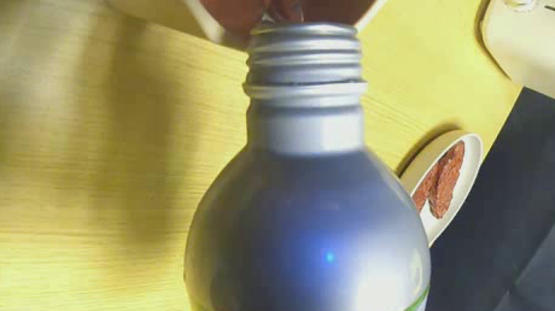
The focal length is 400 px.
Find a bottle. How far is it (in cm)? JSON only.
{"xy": [308, 246], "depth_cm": 7.9}
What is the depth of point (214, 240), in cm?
8.6
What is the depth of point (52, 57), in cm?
15.3
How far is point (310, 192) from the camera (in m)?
0.08
